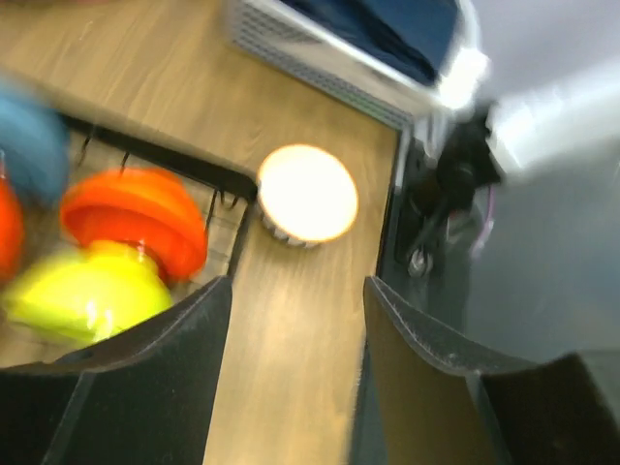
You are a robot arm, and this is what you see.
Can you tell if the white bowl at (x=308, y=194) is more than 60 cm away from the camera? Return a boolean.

False

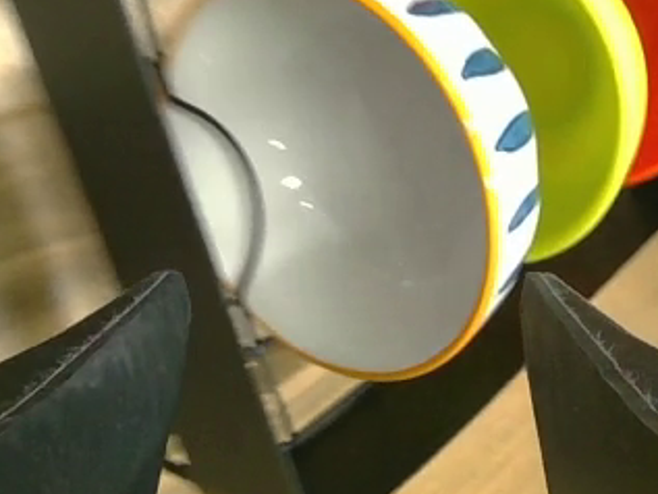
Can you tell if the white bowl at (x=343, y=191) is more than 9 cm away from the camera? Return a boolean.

True

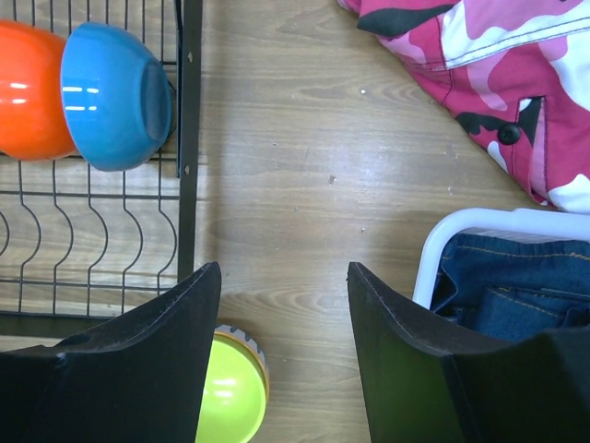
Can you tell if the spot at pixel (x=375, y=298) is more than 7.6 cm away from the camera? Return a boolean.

True

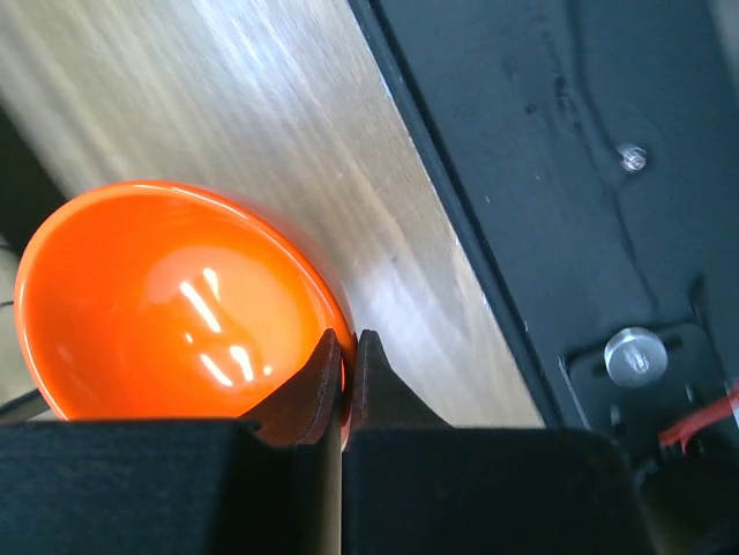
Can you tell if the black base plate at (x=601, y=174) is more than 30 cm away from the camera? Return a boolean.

False

